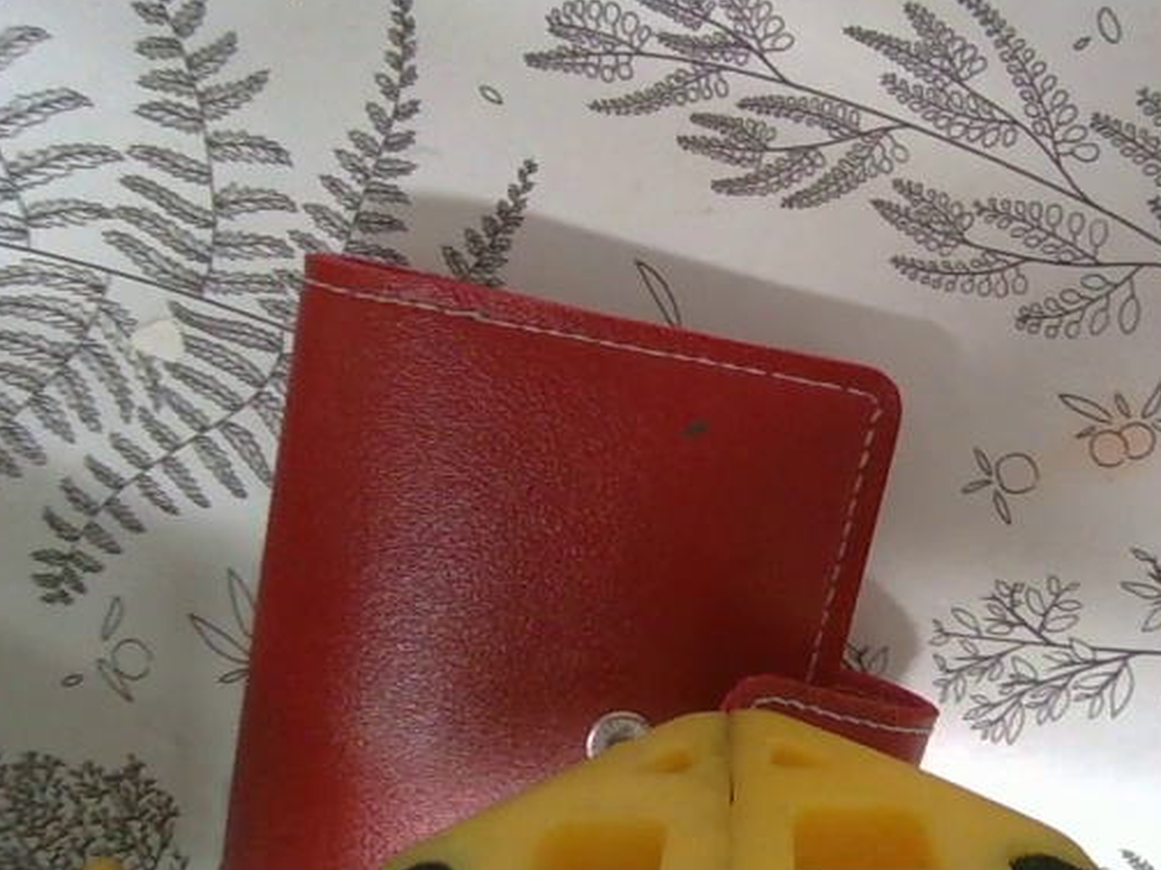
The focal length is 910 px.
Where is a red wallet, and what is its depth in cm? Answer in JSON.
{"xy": [555, 518], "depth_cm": 11.0}
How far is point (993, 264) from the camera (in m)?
0.119
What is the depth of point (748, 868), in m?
0.063
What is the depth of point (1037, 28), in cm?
11.5
